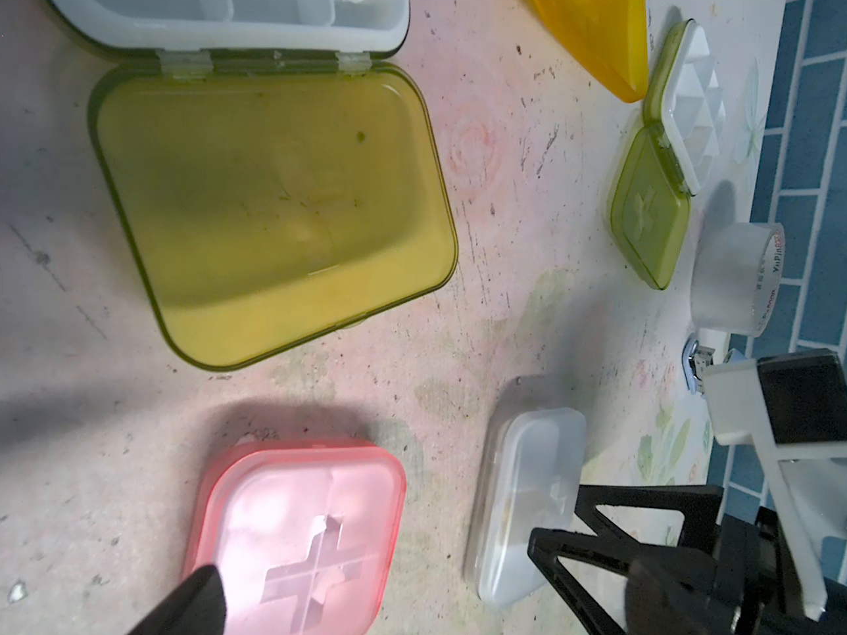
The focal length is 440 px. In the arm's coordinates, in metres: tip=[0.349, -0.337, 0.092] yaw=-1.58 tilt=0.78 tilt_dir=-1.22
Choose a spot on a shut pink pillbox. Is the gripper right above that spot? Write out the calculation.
Shut pink pillbox: pixel (295, 551)
Where the gripper would land: (294, 458)
Error right in the picture ≈ -0.004 m
Error up in the picture ≈ -0.028 m
Picture right, in the arm's axes = (cos(yaw), sin(yaw)) = (cos(-1.58), sin(-1.58)) = (-0.009, -1.000)
Picture up, in the arm's axes = (-sin(yaw), cos(yaw)) = (1.000, -0.009)
Move = error right × picture right + error up × picture up = -0.004 × (-0.009, -1.000) + (-0.028) × (1.000, -0.009) = (-0.028, 0.004) m
Target = tip + move = (0.349, -0.337) + (-0.028, 0.004) = (0.321, -0.333) m
Length of the move = √((-0.028)² + 0.004²) = 0.028 m
Lined up (within 0.02 m)? 0.028 ≥ 0.02, so no
